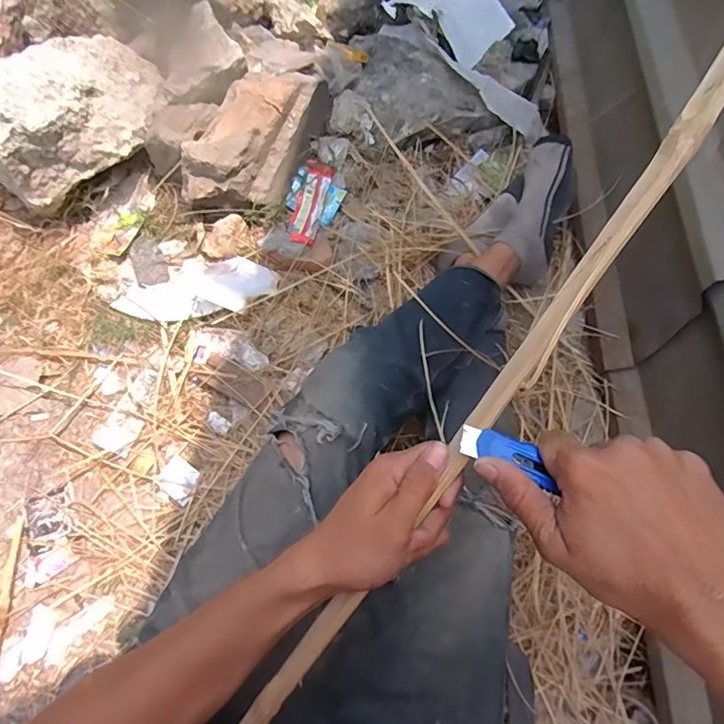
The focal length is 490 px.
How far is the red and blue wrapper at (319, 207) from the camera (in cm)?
99.4
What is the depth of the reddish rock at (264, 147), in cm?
96.0
